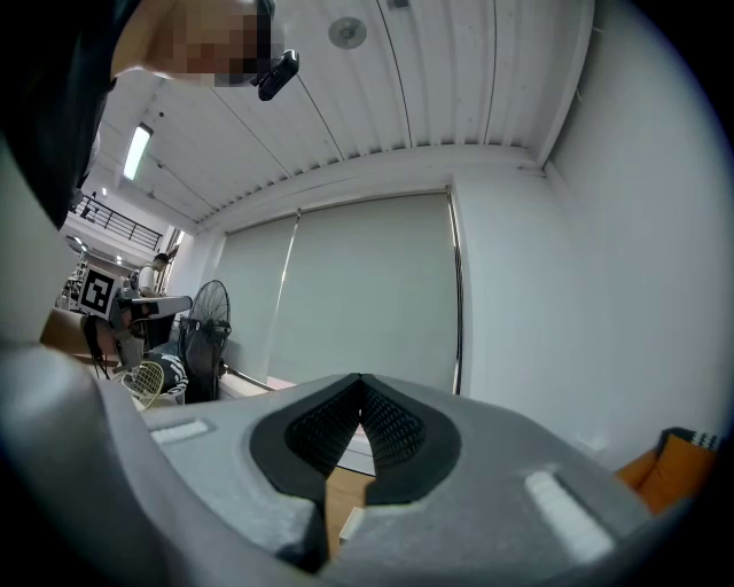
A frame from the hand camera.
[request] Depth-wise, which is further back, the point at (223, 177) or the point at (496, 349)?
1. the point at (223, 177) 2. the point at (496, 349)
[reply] 1
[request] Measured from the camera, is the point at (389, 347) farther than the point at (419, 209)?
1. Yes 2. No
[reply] 2
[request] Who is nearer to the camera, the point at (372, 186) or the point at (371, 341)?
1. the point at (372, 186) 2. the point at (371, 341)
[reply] 2
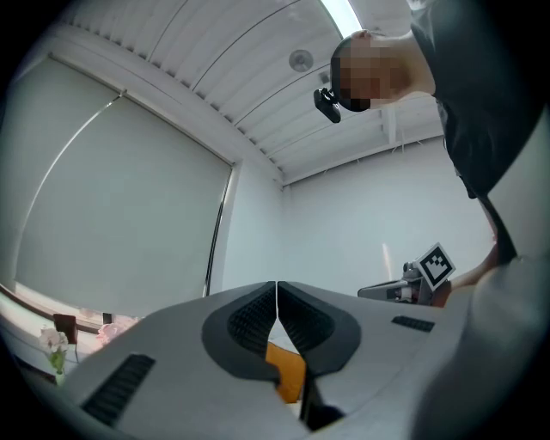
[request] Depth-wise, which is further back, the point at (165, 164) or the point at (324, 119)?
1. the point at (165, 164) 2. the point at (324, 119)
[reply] 2
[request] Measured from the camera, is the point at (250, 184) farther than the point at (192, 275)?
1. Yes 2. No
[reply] 1
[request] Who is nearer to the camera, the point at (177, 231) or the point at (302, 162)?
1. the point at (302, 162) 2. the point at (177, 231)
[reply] 2
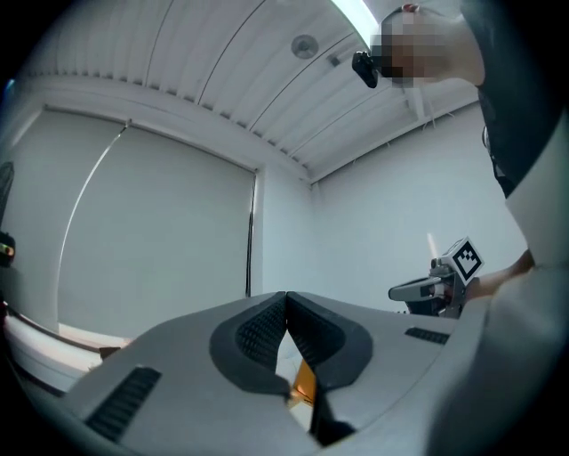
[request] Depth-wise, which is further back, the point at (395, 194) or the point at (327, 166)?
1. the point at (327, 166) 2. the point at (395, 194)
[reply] 1
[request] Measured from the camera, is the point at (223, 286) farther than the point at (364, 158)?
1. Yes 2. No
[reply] 2
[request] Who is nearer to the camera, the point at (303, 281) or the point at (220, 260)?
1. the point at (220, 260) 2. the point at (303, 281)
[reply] 1
